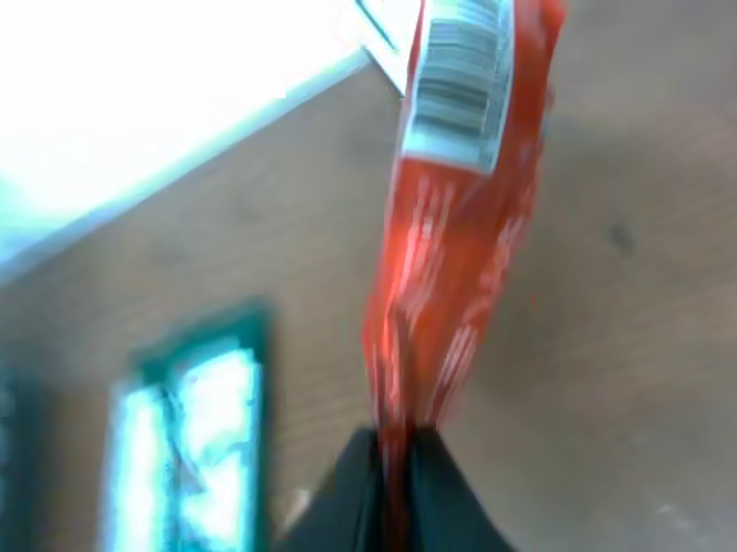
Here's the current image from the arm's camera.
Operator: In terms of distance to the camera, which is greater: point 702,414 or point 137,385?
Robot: point 137,385
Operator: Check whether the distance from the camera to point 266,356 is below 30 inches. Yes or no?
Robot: yes
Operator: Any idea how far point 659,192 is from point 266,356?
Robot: 10.4 inches
